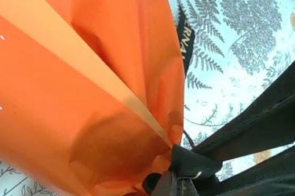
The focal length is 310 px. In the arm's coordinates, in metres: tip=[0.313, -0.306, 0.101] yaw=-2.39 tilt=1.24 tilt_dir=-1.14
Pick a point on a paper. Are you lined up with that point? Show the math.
Paper: pixel (45, 70)
Spot straight below the gripper: (132, 185)
Offset right in the picture ≈ -0.058 m
Offset up in the picture ≈ 0.050 m
Picture right, in the arm's axes = (cos(yaw), sin(yaw)) = (cos(-2.39), sin(-2.39)) = (-0.731, -0.683)
Picture up, in the arm's axes = (-sin(yaw), cos(yaw)) = (0.683, -0.731)
Move = offset right * picture right + offset up * picture up = -0.058 * (-0.731, -0.683) + 0.050 * (0.683, -0.731) = (0.077, 0.003) m
Target = tip + move = (0.313, -0.306) + (0.077, 0.003) = (0.390, -0.303) m
Length of the move = sqrt(0.077^2 + 0.003^2) = 0.077 m
Lined up (within 0.02 m)? 0.077 >= 0.02, so no
